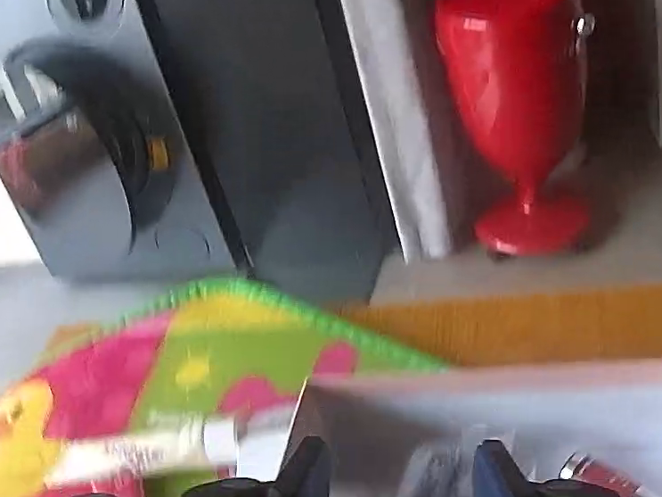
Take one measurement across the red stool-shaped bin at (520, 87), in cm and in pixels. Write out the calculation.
Real size ≈ 22.8 cm
Edge pixels: (455, 105), (583, 105)
Size in pixels = 583 − 455 = 128 px
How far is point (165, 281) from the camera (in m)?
1.514
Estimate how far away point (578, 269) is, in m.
1.282
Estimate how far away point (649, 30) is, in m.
1.407
